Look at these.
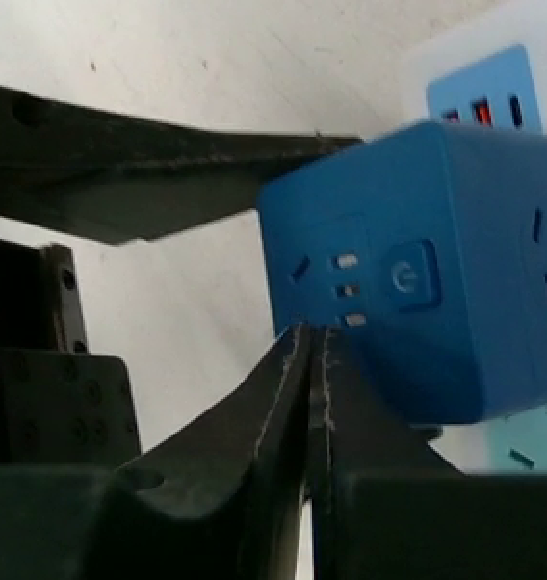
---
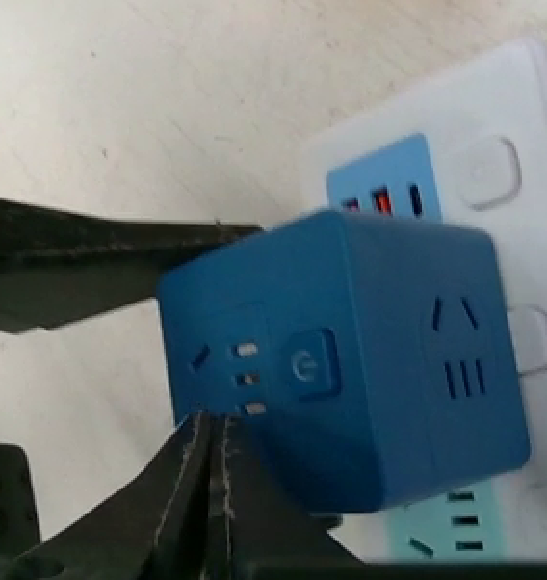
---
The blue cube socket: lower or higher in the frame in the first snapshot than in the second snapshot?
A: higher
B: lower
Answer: A
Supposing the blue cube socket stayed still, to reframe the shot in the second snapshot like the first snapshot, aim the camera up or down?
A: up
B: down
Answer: B
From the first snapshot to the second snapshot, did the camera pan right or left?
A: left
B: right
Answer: B
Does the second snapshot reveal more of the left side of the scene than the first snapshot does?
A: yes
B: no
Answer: B
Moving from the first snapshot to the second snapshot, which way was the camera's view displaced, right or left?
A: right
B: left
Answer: A
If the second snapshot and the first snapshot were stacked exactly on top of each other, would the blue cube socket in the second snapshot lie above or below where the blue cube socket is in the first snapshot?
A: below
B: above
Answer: A
